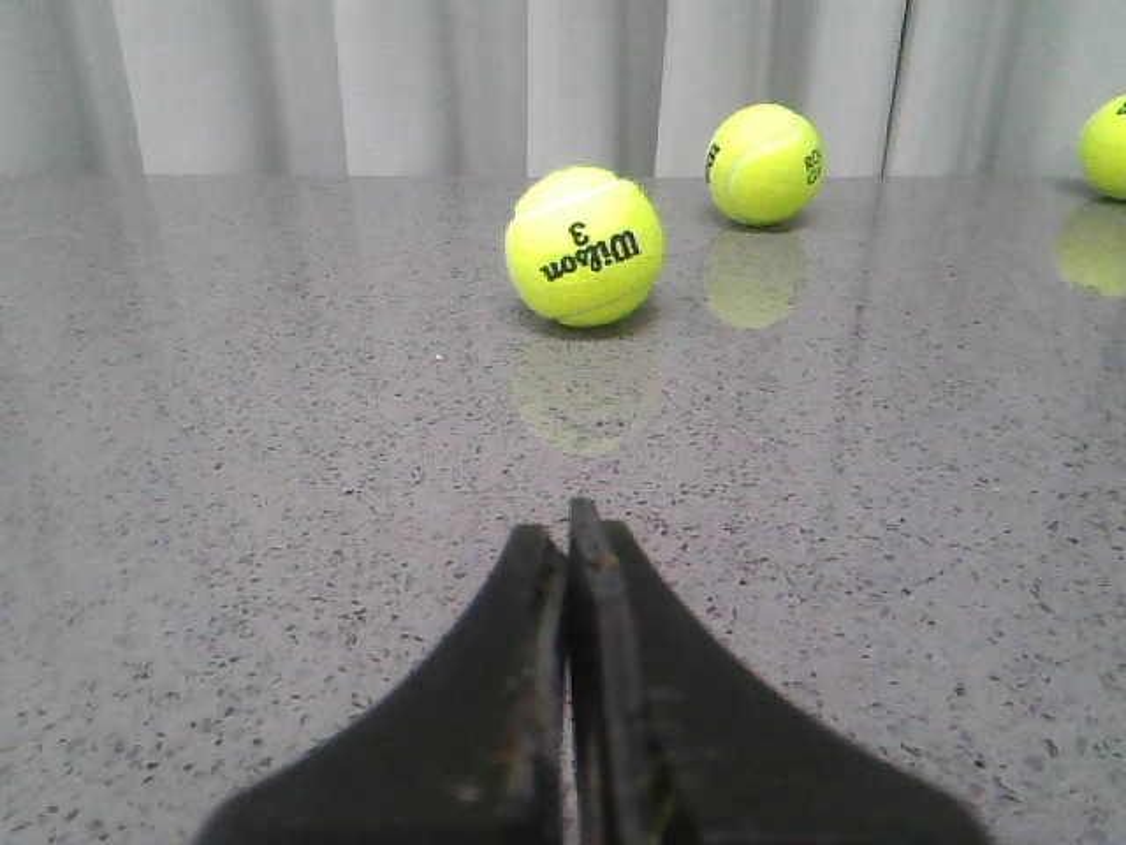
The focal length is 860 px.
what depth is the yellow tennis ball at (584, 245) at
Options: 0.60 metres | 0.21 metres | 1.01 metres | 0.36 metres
0.36 metres
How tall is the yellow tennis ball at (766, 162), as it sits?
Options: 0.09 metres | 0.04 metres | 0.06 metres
0.06 metres
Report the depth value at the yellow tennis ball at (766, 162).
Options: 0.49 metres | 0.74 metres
0.49 metres
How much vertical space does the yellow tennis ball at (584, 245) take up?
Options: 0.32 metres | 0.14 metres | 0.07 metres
0.07 metres
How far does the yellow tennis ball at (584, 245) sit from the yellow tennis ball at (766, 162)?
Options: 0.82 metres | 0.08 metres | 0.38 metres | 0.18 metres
0.18 metres
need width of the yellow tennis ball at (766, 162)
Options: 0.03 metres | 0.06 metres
0.06 metres
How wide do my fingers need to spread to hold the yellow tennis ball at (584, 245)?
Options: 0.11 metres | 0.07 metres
0.07 metres
